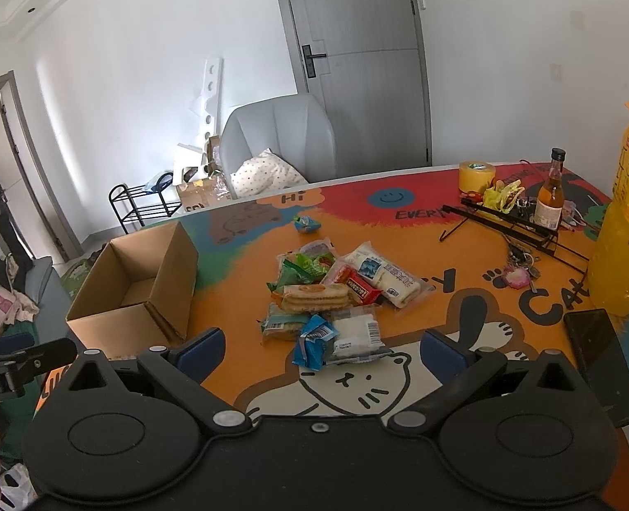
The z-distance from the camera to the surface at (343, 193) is 663 mm.
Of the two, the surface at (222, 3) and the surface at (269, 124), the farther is the surface at (222, 3).
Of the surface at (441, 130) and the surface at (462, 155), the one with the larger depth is the surface at (441, 130).
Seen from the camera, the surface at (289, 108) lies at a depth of 1153 mm.
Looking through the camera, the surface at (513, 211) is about 472 mm away.
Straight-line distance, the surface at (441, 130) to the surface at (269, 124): 1179 mm.
